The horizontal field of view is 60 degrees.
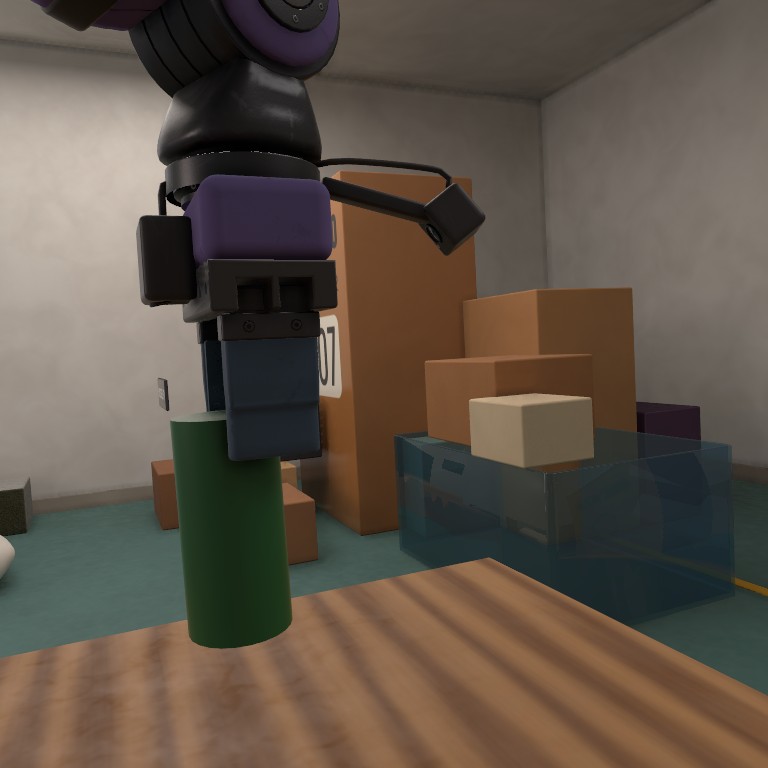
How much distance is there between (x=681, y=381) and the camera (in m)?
4.862

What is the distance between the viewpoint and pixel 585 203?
5.655 meters

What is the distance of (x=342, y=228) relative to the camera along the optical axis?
3.503 m

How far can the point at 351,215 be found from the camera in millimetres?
3510

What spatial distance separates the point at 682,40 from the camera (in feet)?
15.219

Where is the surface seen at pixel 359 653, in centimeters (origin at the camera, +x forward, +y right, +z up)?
(56.6, -2.1, -22.9)

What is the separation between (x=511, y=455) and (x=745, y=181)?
10.309 feet

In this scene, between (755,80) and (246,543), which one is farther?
(755,80)

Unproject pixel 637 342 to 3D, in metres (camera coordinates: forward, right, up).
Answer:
(5.229, 1.992, 0.326)

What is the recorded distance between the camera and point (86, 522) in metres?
4.246

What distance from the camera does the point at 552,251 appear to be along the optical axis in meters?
6.102

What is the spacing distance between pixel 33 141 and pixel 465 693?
5.031m

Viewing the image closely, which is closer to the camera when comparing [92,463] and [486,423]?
[486,423]

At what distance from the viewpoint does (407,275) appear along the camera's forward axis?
365.0 cm

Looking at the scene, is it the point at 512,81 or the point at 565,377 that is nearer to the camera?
the point at 565,377

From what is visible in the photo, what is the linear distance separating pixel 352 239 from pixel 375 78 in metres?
2.531

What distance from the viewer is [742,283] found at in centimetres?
435.0

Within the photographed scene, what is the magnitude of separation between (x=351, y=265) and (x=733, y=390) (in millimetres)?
2776

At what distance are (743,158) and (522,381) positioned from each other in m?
2.829

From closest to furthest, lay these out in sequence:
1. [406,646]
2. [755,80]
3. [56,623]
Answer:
[406,646] → [56,623] → [755,80]

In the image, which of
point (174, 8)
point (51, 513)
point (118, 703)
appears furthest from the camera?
point (51, 513)

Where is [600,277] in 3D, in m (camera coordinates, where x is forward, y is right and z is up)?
(5.554, 1.808, 0.889)

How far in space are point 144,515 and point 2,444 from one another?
110.2cm
